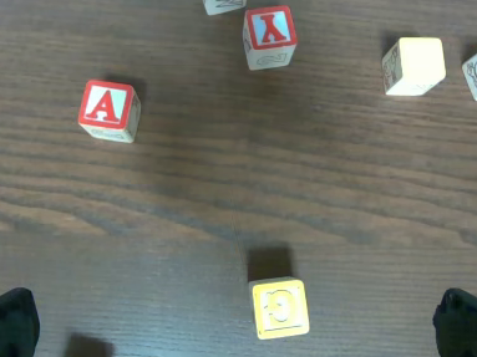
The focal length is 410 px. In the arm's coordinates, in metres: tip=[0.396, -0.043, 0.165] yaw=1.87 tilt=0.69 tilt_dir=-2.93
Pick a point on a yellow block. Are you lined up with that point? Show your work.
Yellow block: pixel (279, 310)
Spot straight below the gripper: (212, 282)
Offset right in the picture ≈ 0.038 m
Offset up in the picture ≈ -0.014 m
Picture right, in the arm's axes = (cos(yaw), sin(yaw)) = (cos(1.87), sin(1.87)) = (-0.295, 0.956)
Picture up, in the arm's axes = (-sin(yaw), cos(yaw)) = (-0.956, -0.295)
Move = offset right * picture right + offset up * picture up = 0.038 * (-0.295, 0.956) + (-0.014) * (-0.956, -0.295) = (0.002, 0.040) m
Goal = tip + move = (0.396, -0.043) + (0.002, 0.040) = (0.398, -0.003) m
Length of the move = sqrt(0.002^2 + 0.040^2) = 0.040 m
Lined up (within 0.02 m)? 0.040 >= 0.02, so no
